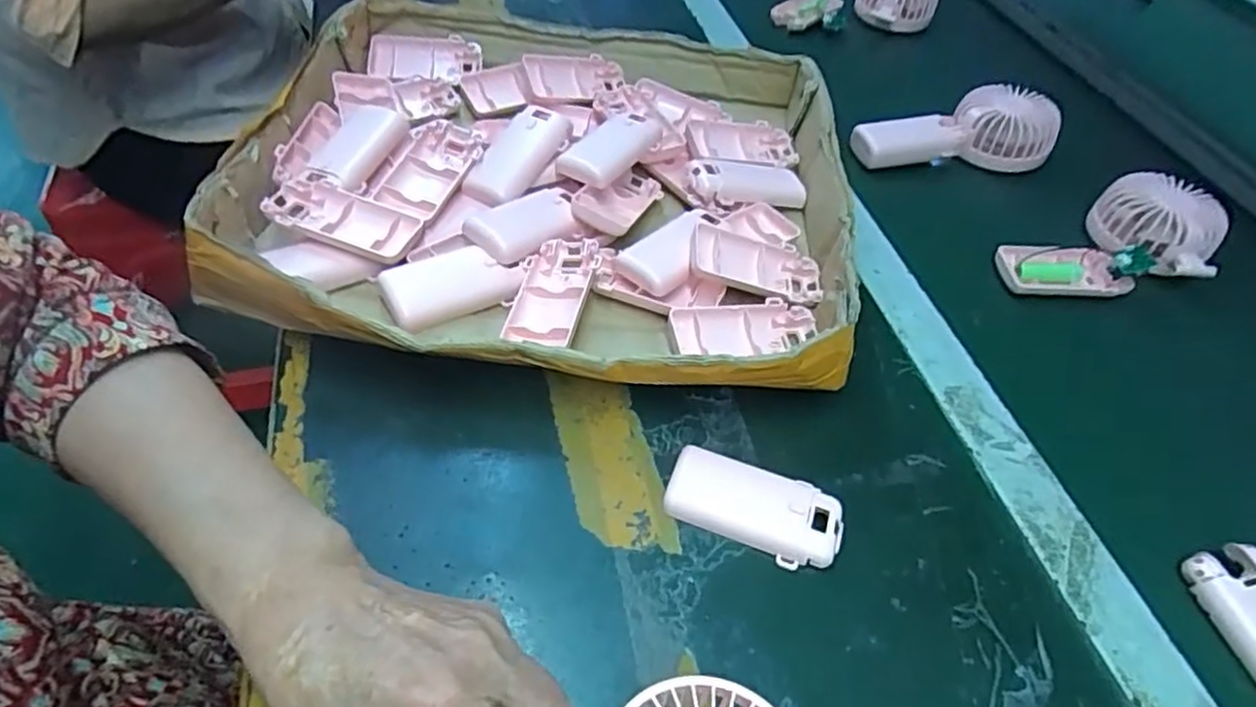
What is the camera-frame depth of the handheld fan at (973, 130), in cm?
60.6
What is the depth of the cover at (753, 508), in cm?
37.4
